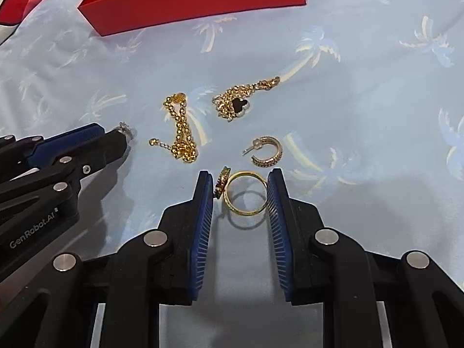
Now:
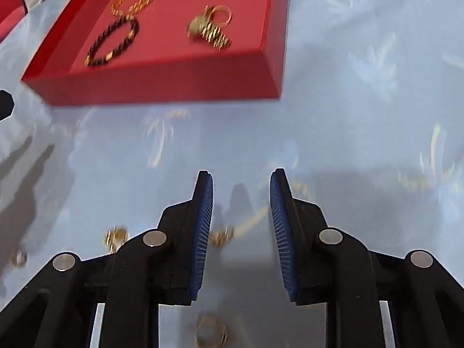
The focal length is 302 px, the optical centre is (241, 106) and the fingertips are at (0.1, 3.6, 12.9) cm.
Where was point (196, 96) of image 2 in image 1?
[237, 6]
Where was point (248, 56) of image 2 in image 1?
out of view
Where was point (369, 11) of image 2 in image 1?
out of view
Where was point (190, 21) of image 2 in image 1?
out of view
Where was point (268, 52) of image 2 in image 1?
out of view
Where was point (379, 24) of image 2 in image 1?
out of view
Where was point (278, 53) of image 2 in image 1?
out of view
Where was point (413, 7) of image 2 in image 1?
out of view
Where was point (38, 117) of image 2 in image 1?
[87, 45]
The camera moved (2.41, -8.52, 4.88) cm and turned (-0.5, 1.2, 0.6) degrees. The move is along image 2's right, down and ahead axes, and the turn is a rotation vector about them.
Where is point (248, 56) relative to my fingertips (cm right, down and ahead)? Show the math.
In image 1: out of view, so can't triangulate
Estimated depth ~ 16.3 cm
Right of the camera = (x - centre x) * depth / focal length = (248 - 241) * 16.3 / 302 = 0.4 cm
Down from the camera = (y - centre y) * depth / focal length = (56 - 106) * 16.3 / 302 = -2.7 cm
Offset = (right, down, depth) - fingertips = (0.4, -2.7, 16.3) - (0.1, 3.6, 12.9) = (0.3, -6.3, 3.4) cm
Is that point where the fingertips would close? no
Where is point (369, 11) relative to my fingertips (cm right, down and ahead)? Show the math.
In image 1: out of view, so can't triangulate
Estimated depth ~ 22.0 cm
Right of the camera ~ 10.4 cm
Down from the camera ~ -7.7 cm
Offset = (right, down, depth) - fingertips = (10.4, -7.7, 22.0) - (0.1, 3.6, 12.9) = (10.3, -11.3, 9.1) cm
Is that point where the fingertips would close? no
